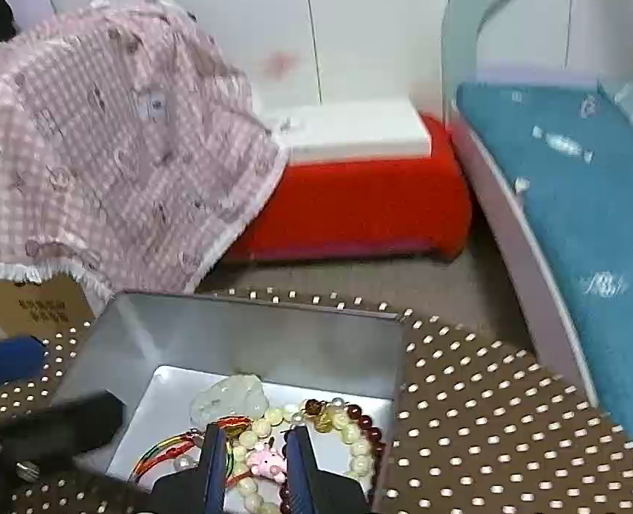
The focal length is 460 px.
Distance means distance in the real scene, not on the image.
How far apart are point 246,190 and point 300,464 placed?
41.77 inches

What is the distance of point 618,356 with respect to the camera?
1.786 ft

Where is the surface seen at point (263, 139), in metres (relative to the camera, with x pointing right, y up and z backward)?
(-0.126, 0.300, -1.123)

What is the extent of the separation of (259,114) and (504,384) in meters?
1.025

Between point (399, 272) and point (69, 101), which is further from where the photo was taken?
point (399, 272)

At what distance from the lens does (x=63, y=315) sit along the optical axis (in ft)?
2.958

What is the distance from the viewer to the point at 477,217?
138.2 centimetres

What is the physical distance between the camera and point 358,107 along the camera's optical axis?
1.307m

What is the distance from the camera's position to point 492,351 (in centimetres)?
24.6

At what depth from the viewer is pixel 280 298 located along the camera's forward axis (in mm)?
294

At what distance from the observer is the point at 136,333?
22.9 centimetres

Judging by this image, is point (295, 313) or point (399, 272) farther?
point (399, 272)

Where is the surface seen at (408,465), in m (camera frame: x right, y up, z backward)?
(0.047, -0.098, -0.201)

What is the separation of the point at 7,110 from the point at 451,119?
116.9 cm

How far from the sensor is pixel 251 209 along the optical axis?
1.137 m

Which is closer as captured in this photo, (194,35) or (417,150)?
(194,35)

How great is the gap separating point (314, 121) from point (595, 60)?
37.70 inches

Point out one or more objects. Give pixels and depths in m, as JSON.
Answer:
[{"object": "pink charm", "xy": [268, 462], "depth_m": 0.194}]
